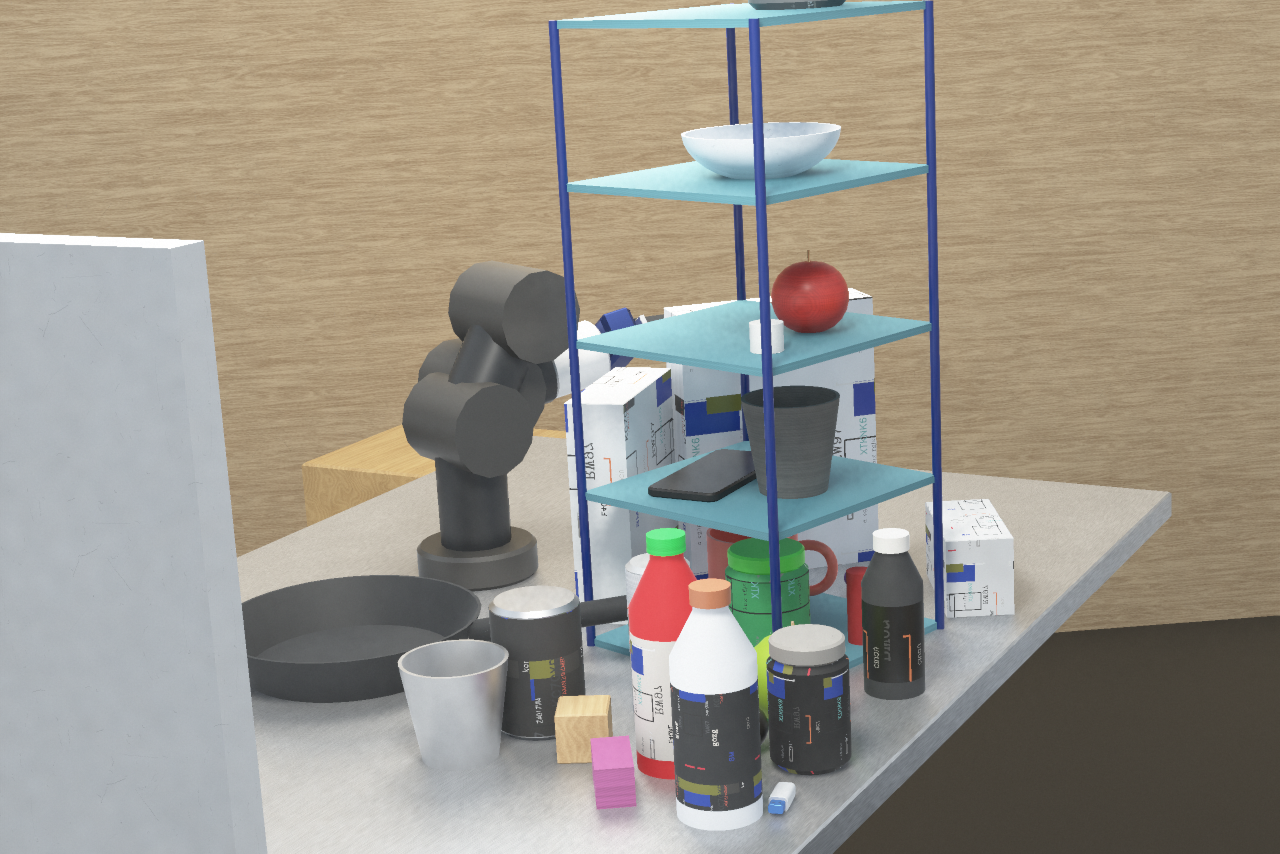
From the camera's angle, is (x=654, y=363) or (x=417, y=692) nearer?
(x=417, y=692)

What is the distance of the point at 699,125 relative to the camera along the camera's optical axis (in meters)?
4.093

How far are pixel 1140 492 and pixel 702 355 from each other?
2.465 ft

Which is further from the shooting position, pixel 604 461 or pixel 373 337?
pixel 373 337

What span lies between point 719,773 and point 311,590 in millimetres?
614

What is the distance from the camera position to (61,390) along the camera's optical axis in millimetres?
868

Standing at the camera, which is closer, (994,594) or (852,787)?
(852,787)

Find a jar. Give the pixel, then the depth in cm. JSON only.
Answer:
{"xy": [808, 699], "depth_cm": 153.3}

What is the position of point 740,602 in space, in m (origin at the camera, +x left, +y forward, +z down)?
(-0.086, 1.753, 0.151)

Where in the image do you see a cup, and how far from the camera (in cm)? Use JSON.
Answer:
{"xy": [456, 703], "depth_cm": 157.5}

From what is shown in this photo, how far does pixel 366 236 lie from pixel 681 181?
2437 millimetres

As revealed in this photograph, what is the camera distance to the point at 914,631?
5.526ft

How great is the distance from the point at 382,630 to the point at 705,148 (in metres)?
0.563

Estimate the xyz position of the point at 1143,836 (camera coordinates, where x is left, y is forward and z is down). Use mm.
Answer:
(-846, 3425, 688)

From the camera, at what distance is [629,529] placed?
188.6cm

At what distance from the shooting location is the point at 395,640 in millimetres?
1891

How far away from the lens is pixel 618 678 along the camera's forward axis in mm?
1777

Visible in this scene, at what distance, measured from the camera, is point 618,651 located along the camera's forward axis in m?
1.839

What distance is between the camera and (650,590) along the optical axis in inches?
60.56
